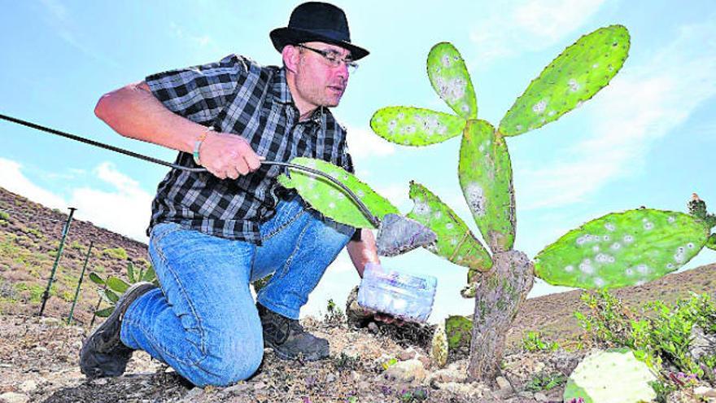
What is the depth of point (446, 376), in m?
1.787
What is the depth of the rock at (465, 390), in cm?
162.4
